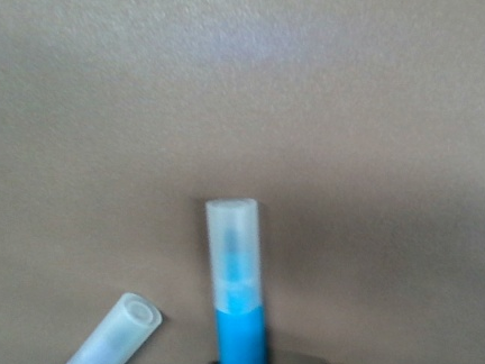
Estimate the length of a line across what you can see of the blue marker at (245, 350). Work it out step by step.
Real size ≈ 1.4 cm
Endpoints: (220, 352), (263, 350)
Size in the image = √((263 - 220)² + (352 - 350)²) = 43 px
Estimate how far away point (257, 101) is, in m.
0.132
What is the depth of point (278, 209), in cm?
14.1
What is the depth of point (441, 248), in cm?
14.5
